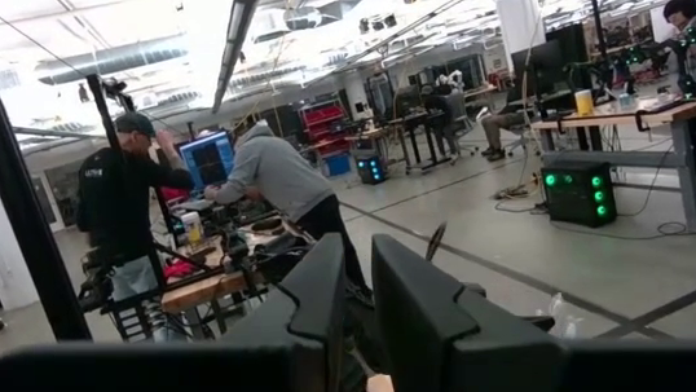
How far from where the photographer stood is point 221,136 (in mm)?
3260

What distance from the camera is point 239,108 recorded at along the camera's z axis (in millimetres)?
5637

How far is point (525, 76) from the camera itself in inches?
171.08

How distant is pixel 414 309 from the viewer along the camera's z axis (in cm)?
7.5

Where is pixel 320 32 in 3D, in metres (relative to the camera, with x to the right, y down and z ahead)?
(-0.385, -2.213, 5.612)

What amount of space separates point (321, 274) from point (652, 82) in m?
4.135

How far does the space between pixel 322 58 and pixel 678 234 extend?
4.354m

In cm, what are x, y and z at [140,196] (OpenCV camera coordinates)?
(-98.9, 0.0, 194.0)

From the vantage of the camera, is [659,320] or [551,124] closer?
[659,320]

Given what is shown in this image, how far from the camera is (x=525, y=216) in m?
3.967

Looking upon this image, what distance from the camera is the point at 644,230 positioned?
3133mm

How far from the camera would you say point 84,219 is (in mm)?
1852

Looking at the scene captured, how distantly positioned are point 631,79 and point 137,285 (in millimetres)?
3657

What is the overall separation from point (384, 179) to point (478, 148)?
4.852 feet

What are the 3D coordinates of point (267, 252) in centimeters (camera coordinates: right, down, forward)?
(-14.8, 10.3, 76.3)

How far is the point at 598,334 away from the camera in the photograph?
87.57 inches

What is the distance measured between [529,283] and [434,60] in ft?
13.252

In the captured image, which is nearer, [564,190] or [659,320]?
[659,320]

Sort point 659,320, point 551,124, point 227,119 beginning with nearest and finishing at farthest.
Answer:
point 659,320
point 551,124
point 227,119

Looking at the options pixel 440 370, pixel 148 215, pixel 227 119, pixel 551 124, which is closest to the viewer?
pixel 440 370

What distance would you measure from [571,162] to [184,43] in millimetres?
4322

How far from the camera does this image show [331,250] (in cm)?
9.5

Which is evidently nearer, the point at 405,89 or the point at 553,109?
the point at 553,109
